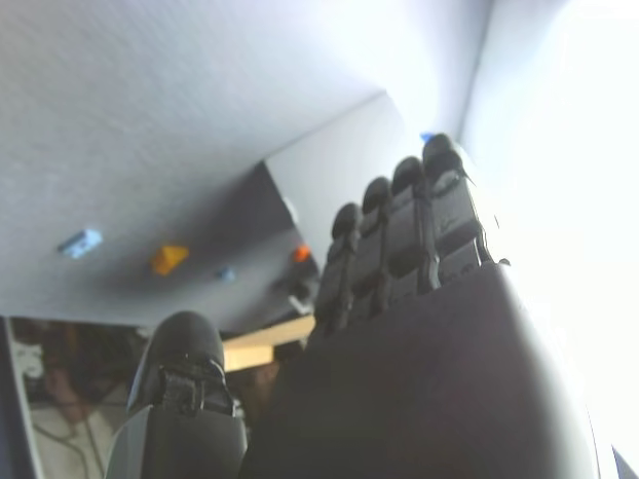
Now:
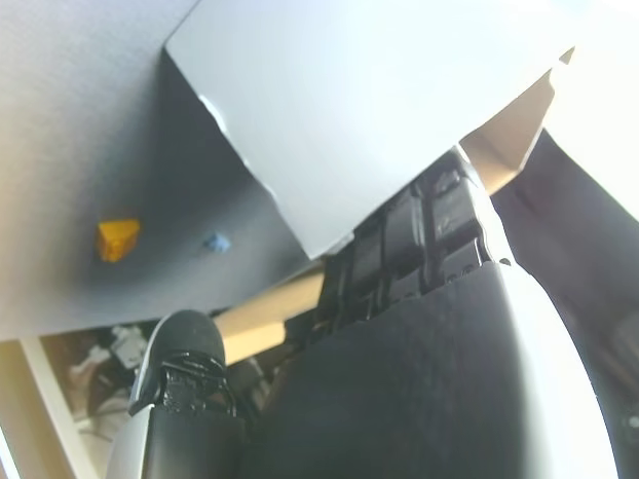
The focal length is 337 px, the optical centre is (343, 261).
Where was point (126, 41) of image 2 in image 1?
[246, 154]
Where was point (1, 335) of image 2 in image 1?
[41, 315]
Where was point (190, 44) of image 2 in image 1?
[282, 165]
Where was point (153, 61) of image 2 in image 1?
[252, 166]
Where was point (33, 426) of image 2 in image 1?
[2, 407]
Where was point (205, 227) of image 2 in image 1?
[225, 262]
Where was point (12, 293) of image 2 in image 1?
[76, 283]
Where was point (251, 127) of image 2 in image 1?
[312, 222]
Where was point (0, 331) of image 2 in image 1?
[44, 311]
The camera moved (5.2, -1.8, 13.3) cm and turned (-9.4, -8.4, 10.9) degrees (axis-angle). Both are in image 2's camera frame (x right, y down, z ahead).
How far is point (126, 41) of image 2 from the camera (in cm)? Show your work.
Same point in image 1: (246, 154)
Lens distortion: small
Without the rotation = (246, 154) rotated by (9.4, 8.4, -10.9) degrees = (269, 111)
Shift in x = 269 − 126 = 143 px
Pixels from centre = 269 − 343 = -74 px
Depth = (focal length × move right − pixels from centre × move ahead) ÷ shift = (337 × 5.2 − (-74) × 13.3) ÷ 143 = (1752.4 − (-984.2)) ÷ 143 = 2736.6 ÷ 143 = 19.1 cm
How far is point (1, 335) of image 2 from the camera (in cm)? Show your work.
Same point in image 1: (41, 315)
Lens distortion: too large to triangulate
Depth by eye ≈ 33.0 cm
